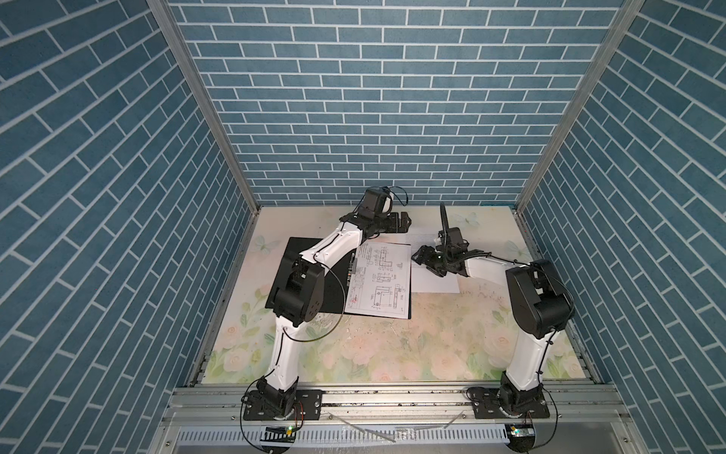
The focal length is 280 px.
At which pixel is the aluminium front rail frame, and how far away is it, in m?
(593, 421), 0.767 m
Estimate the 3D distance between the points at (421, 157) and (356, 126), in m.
0.281
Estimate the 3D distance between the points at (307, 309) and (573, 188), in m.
0.942
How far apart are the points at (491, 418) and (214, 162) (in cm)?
117.0
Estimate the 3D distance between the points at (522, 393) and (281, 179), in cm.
108.6
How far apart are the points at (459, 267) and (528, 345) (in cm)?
24.7
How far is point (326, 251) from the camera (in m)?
0.607
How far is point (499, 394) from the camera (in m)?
0.696
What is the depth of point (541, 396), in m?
0.763
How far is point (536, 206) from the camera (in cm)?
116.6
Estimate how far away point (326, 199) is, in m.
1.263
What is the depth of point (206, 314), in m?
0.924
